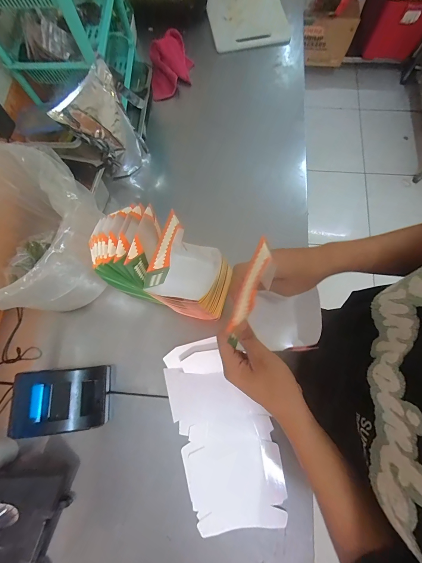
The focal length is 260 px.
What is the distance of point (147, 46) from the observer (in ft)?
2.766

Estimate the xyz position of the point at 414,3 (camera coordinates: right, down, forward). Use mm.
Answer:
(1031, -1407, 1315)

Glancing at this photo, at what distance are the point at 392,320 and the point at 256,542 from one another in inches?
18.87

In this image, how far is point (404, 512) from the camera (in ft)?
0.772

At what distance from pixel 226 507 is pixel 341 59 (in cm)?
229.9

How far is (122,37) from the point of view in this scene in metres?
0.718

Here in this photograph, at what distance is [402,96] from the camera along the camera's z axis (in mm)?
1750

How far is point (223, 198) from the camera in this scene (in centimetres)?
114.6

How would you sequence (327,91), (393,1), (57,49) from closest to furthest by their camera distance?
1. (57,49)
2. (393,1)
3. (327,91)

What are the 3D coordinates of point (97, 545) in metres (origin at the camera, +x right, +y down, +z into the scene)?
(-0.221, 0.511, 0.516)

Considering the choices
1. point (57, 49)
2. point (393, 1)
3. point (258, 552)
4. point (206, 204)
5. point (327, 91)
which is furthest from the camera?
point (327, 91)

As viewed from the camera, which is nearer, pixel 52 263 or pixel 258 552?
pixel 52 263

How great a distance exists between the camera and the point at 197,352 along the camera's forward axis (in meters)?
0.566

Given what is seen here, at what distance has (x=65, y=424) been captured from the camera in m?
0.480

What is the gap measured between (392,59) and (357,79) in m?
0.196

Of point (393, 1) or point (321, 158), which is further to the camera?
point (321, 158)

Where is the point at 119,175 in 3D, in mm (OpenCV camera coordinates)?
(-241, -281, 691)

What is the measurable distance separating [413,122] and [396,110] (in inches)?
5.82

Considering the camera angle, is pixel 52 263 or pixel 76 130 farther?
pixel 76 130

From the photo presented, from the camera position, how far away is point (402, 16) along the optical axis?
4.565 feet

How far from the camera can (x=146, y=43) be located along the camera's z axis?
33.05 inches

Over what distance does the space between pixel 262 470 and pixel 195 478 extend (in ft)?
0.431

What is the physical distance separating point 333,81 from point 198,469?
2.290 metres
